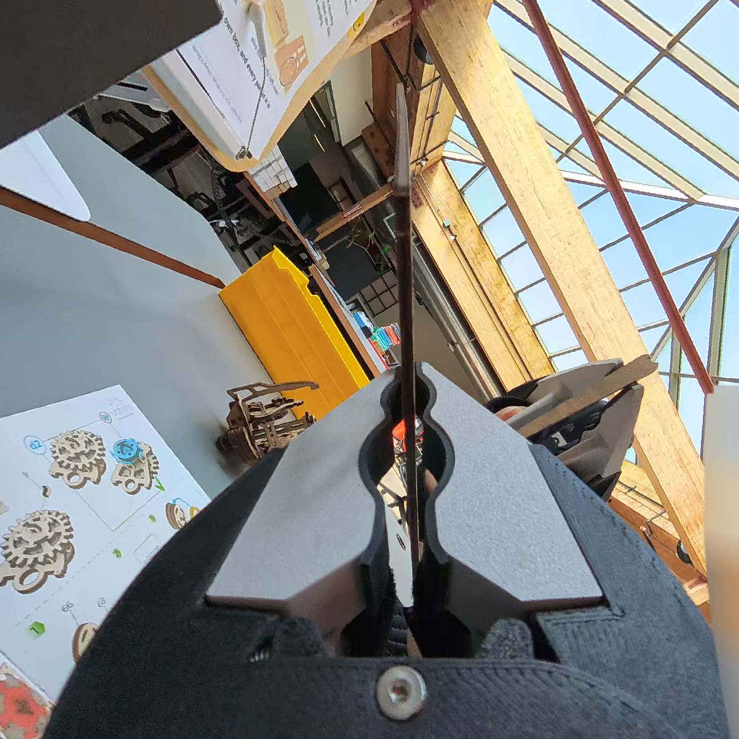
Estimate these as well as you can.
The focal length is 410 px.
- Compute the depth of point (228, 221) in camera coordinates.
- Approximately 378.0 centimeters
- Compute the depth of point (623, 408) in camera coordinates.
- Approximately 17.5 centimeters
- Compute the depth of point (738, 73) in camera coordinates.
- Approximately 420.0 centimeters
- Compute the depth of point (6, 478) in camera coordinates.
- Approximately 17.9 centimeters
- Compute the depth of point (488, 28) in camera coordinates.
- Approximately 429.4 centimeters
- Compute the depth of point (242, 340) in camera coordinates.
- Approximately 58.4 centimeters
